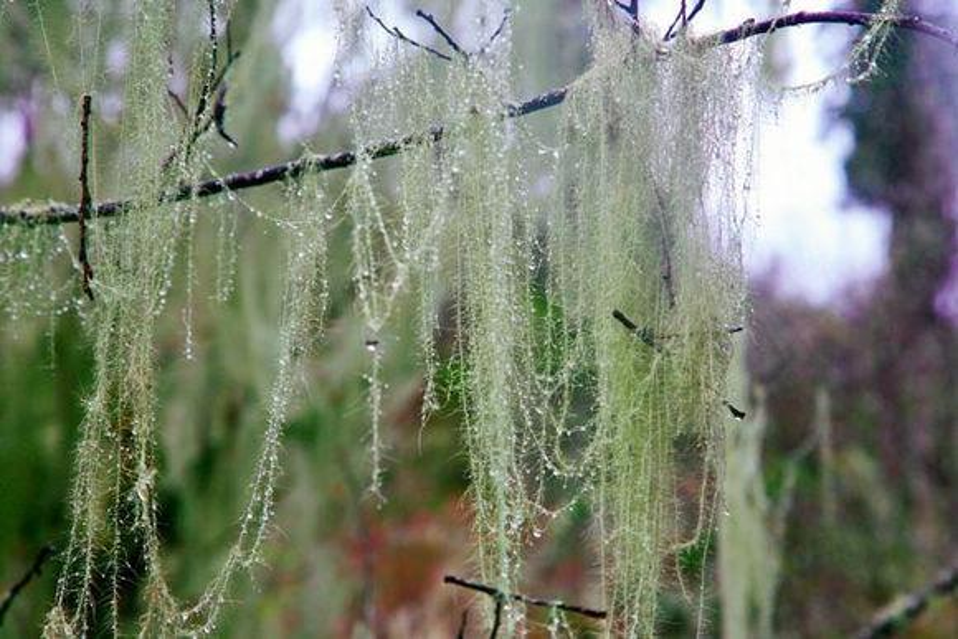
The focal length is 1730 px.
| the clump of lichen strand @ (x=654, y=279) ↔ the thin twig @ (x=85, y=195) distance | 13.5 inches |
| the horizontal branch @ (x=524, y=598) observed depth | 36.1 inches |
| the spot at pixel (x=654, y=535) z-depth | 39.1 inches |
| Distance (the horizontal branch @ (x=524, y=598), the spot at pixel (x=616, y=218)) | 9.1 inches |
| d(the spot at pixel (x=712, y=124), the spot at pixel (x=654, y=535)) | 9.5 inches |
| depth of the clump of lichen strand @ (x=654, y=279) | 40.4 inches |
